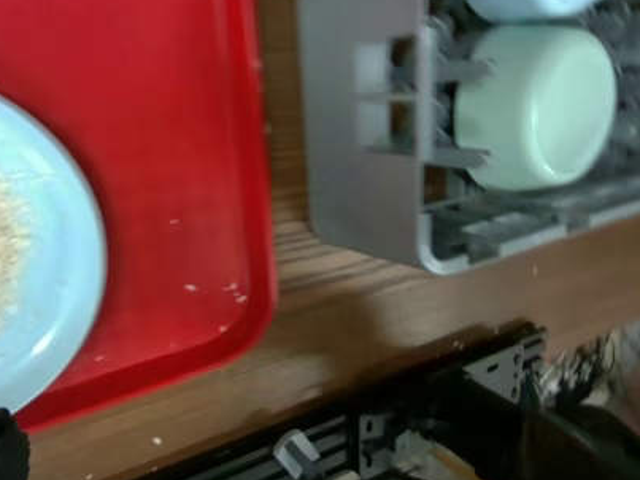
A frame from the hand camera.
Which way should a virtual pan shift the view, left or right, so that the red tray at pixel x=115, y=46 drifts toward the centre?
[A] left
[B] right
A
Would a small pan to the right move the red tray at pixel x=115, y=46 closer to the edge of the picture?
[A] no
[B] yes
B
